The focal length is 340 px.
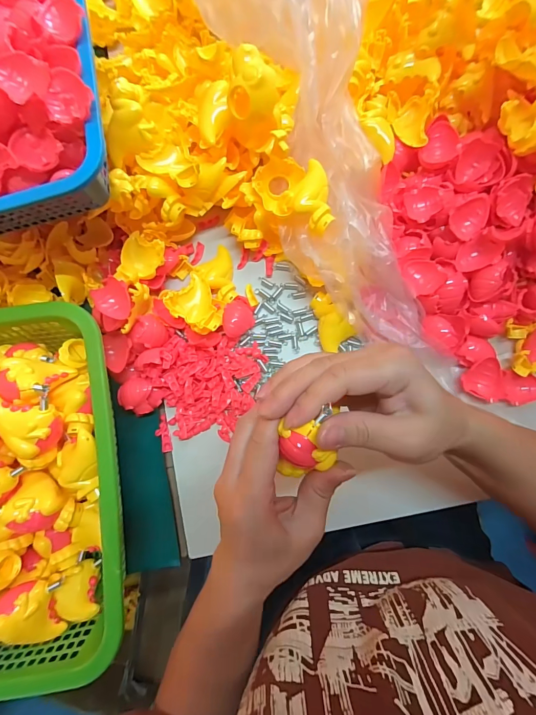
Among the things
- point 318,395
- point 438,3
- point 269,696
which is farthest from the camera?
point 438,3

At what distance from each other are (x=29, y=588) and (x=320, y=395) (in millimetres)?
348

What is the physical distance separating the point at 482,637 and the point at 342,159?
406mm

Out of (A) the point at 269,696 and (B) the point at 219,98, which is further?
(B) the point at 219,98

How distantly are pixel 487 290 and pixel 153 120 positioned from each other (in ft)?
1.30

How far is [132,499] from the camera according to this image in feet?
1.29

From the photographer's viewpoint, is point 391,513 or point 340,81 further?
point 391,513

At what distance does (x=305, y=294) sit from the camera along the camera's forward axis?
41.5cm

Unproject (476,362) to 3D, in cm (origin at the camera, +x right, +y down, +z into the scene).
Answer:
(23.1, 0.6, 37.1)

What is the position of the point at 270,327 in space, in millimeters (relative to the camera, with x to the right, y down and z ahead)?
(3, -37, 410)

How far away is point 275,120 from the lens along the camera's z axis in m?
0.32

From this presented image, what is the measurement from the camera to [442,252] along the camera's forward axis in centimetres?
37.4

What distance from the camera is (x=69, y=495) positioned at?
0.34m

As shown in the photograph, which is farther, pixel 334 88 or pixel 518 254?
pixel 518 254

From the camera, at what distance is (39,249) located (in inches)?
15.20

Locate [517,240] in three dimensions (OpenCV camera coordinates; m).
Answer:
(0.263, -0.123, 0.353)

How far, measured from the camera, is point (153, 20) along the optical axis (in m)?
0.42

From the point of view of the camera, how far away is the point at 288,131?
344 millimetres

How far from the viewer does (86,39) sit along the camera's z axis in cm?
29.1

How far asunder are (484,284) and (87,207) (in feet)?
1.39

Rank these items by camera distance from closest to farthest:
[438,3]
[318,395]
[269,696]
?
[318,395], [269,696], [438,3]

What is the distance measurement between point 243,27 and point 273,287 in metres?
0.26

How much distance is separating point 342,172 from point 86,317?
29.5cm
